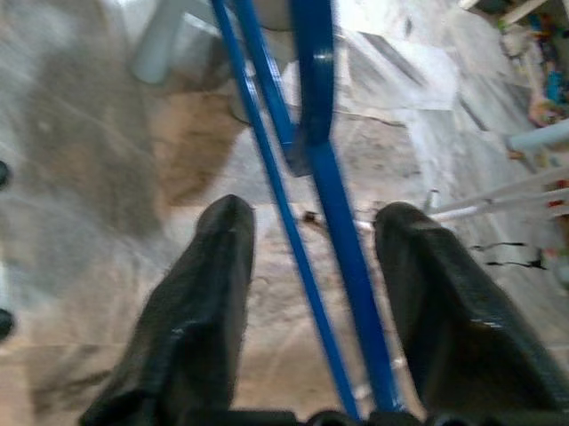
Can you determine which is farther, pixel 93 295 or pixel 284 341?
pixel 284 341

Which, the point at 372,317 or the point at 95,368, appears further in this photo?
the point at 95,368

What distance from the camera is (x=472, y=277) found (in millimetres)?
64

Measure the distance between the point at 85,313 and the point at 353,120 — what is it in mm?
926

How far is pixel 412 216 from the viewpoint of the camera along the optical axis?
9.0 cm

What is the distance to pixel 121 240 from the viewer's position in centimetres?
74.9

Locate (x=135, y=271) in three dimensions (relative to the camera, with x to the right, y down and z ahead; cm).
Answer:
(-31.2, 12.9, 75.1)

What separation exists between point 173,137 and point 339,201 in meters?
0.849

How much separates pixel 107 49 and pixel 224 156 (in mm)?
360

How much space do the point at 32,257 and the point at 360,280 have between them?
77.3cm

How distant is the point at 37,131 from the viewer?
711mm

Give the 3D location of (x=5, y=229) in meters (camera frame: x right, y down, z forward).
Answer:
(-0.517, 0.037, 0.663)

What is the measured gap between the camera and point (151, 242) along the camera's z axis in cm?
77.8

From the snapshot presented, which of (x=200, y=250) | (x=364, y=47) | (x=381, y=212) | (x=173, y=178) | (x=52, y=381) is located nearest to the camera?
(x=200, y=250)

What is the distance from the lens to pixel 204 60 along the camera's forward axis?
0.950 meters

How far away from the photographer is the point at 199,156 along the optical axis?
0.886 metres

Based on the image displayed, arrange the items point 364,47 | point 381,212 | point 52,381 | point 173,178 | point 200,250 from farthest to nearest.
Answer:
point 364,47
point 173,178
point 52,381
point 381,212
point 200,250

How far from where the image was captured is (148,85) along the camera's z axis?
33.84 inches

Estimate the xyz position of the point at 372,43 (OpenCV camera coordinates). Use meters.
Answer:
(0.329, -0.620, 1.338)

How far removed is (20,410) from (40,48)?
69.8 centimetres

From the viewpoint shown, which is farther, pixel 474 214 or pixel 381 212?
pixel 474 214

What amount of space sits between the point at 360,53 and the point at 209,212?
4.427ft

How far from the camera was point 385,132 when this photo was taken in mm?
1248
